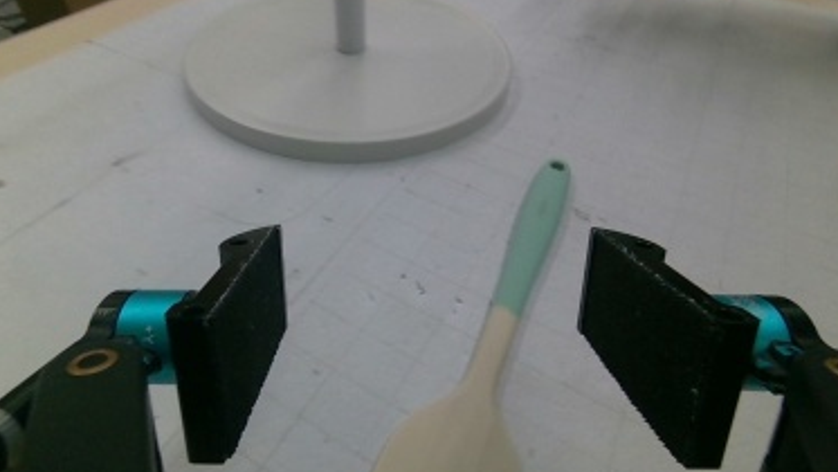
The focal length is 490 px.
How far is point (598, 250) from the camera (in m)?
0.101
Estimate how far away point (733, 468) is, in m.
0.158
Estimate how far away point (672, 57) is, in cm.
35.4
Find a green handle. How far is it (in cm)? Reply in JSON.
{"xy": [542, 203], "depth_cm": 23.9}
